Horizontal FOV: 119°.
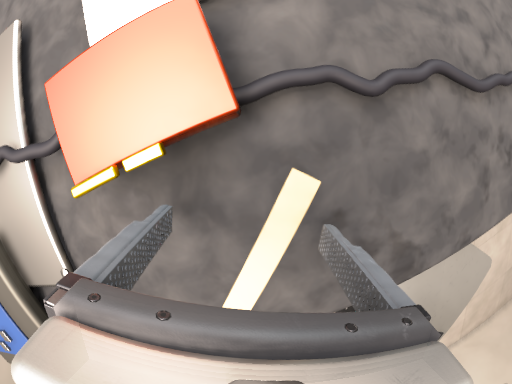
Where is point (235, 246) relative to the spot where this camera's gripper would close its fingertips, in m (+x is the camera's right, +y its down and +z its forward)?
(-0.013, 0.021, 0.027)

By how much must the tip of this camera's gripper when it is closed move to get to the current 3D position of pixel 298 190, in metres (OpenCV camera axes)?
(0.045, -0.032, 0.012)

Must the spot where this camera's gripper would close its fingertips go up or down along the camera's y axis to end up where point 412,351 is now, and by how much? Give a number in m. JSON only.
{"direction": "down", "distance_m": 0.017}

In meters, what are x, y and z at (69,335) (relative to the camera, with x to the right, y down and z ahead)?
(-0.048, 0.037, 0.043)

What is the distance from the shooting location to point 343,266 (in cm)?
15.5

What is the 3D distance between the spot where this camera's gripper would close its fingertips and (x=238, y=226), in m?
0.025

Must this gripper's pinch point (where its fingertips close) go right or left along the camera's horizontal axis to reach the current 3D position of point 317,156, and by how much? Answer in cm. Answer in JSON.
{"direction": "right", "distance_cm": 6.2}

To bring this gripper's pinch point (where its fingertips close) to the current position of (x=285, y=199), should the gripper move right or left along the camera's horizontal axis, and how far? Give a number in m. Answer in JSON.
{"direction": "right", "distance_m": 0.034}

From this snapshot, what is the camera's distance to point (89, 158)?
16.3 cm

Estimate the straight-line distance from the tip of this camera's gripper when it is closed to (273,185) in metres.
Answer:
0.046

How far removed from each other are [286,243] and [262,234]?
0.081 ft

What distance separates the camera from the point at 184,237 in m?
0.231

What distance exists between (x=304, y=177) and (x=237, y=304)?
0.493 ft

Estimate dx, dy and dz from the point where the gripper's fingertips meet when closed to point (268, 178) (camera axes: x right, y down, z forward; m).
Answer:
(0.018, -0.043, 0.013)

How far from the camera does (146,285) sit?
245mm

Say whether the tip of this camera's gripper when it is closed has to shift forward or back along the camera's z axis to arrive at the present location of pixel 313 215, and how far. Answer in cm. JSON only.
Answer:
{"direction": "forward", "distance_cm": 2.0}

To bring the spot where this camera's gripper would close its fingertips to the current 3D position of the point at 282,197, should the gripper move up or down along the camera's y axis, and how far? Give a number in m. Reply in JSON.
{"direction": "up", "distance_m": 0.026}

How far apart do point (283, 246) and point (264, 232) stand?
0.023m

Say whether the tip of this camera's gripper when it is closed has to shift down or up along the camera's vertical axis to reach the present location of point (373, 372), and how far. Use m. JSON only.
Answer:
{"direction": "down", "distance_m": 0.016}

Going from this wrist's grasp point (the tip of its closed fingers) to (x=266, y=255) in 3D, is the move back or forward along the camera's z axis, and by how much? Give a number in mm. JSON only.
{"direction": "forward", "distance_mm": 26}
